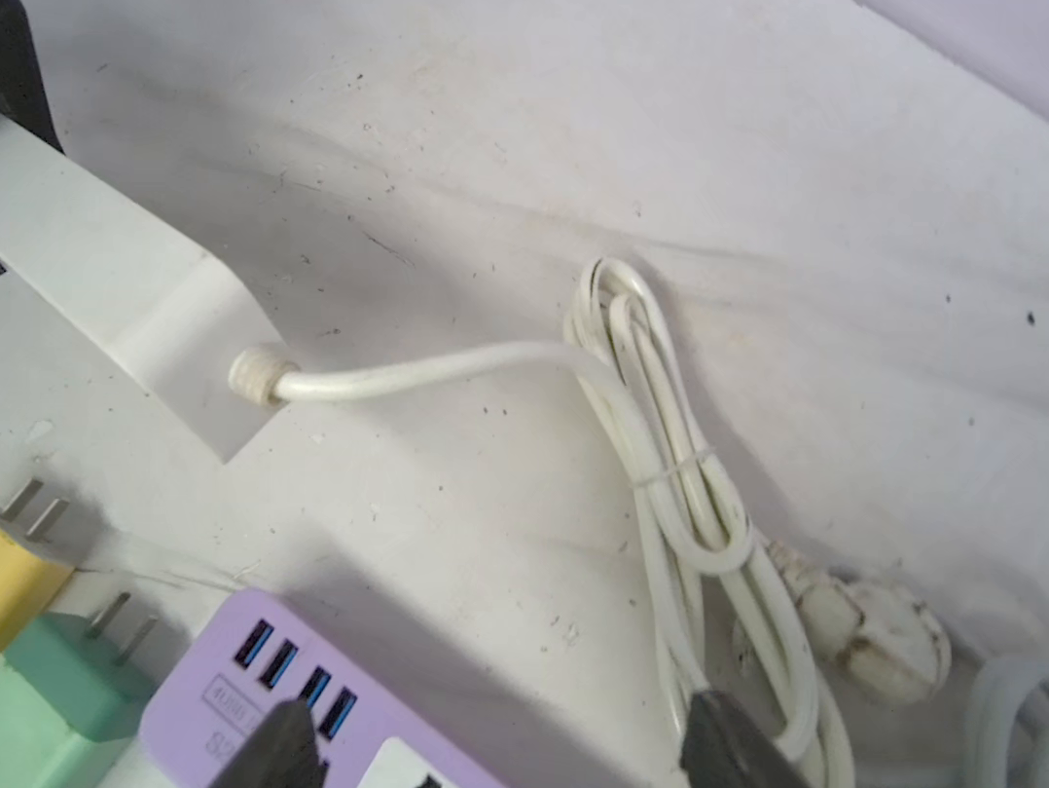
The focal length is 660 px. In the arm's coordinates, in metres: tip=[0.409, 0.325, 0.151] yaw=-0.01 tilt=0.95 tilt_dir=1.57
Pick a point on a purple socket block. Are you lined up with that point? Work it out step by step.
Purple socket block: at (212, 700)
Where the gripper would land if it went straight down: (503, 736)
Gap right in the image ≈ -0.084 m
Gap up in the image ≈ 0.007 m
Image right, in the arm's axes = (cos(yaw), sin(yaw)) = (cos(-0.01), sin(-0.01)) = (1.000, -0.010)
Image up, in the arm's axes = (-sin(yaw), cos(yaw)) = (0.010, 1.000)
Move = gap right × image right + gap up × image up = -0.084 × (1.000, -0.010) + 0.007 × (0.010, 1.000) = (-0.084, 0.008) m
New position = tip + move = (0.409, 0.325) + (-0.084, 0.008) = (0.325, 0.333) m
Distance to move = √((-0.084)² + 0.008²) = 0.084 m
Lined up (within 0.02 m)? 0.084 ≥ 0.02, so no
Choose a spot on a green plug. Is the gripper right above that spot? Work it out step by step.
Green plug: at (44, 725)
Where the gripper would land if it went straight down: (503, 736)
Gap right in the image ≈ -0.132 m
Gap up in the image ≈ 0.001 m
Image right, in the arm's axes = (cos(yaw), sin(yaw)) = (cos(-0.01), sin(-0.01)) = (1.000, -0.010)
Image up, in the arm's axes = (-sin(yaw), cos(yaw)) = (0.010, 1.000)
Move = gap right × image right + gap up × image up = -0.132 × (1.000, -0.010) + 0.001 × (0.010, 1.000) = (-0.132, 0.002) m
New position = tip + move = (0.409, 0.325) + (-0.132, 0.002) = (0.277, 0.327) m
Distance to move = √((-0.132)² + 0.002²) = 0.132 m
Lined up (within 0.02 m)? 0.132 ≥ 0.02, so no
